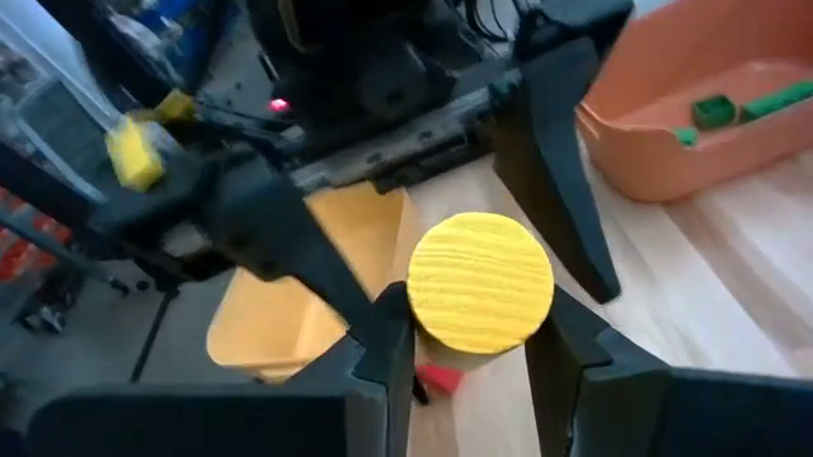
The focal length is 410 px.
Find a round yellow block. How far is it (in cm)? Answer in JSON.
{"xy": [480, 273], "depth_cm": 8.5}
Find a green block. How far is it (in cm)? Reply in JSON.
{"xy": [713, 109], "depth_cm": 45.8}
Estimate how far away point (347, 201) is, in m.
0.577
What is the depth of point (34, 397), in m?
2.447
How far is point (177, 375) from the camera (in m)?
2.022
